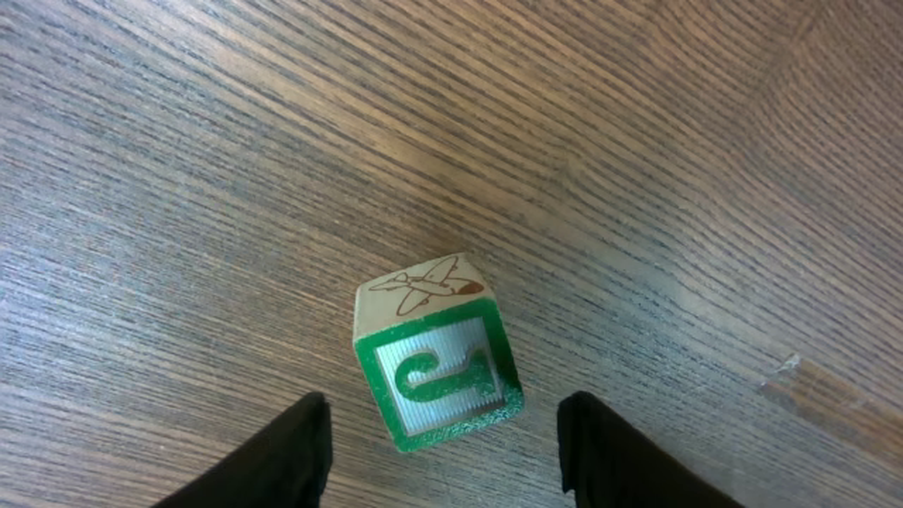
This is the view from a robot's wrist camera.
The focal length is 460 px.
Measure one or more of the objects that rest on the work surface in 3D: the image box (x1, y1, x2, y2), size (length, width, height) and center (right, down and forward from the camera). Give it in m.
green wooden letter block: [354, 254, 523, 452]; [0.030, 0.029, 0.033]; [-0.004, 0.020, 0.107] m

